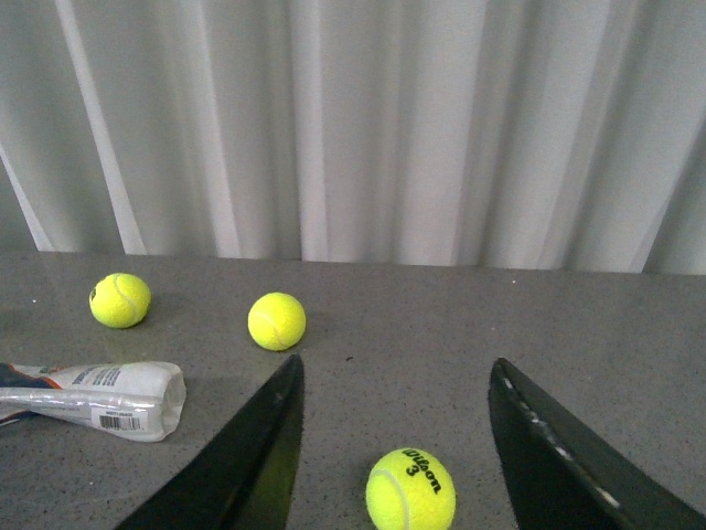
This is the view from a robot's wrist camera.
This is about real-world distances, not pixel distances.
Can you measure point (199, 241) to point (623, 257)?

70.1 cm

What's the camera depth reading for point (287, 91)?

59.9 cm

Point (277, 388) is how far from the camera?

8.6 cm

Which is nearer to the camera, would you say: point (227, 289) or point (199, 241)?

point (227, 289)

For this image, determine the depth of point (75, 388).

37.0 cm

Say the depth of point (623, 257).

71.6 cm

Let me know the depth of point (626, 409).

45.7 cm

